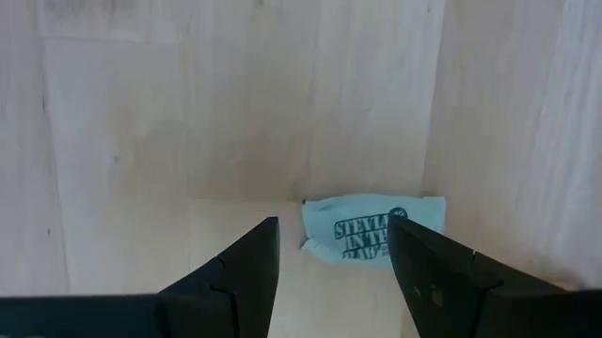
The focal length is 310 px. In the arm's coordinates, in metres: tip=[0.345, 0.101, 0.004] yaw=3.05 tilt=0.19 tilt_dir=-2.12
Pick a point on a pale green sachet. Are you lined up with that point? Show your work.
Pale green sachet: pixel (374, 233)
Going straight down, the gripper lands at: (329, 220)
Offset right in the image ≈ 0.018 m
Offset up in the image ≈ -0.006 m
Image right, in the arm's axes = (cos(yaw), sin(yaw)) = (cos(3.05), sin(3.05)) = (-0.996, 0.091)
Image up, in the arm's axes = (-sin(yaw), cos(yaw)) = (-0.091, -0.996)
Move = offset right · image right + offset up · image up = 0.018 · (-0.996, 0.091) + (-0.006) · (-0.091, -0.996) = (-0.017, 0.008) m
New position = tip + move = (0.345, 0.101) + (-0.017, 0.008) = (0.328, 0.109) m
Length of the move = √((-0.017)² + 0.008²) = 0.019 m
Lined up (within 0.02 m)? 0.019 < 0.02, so yes
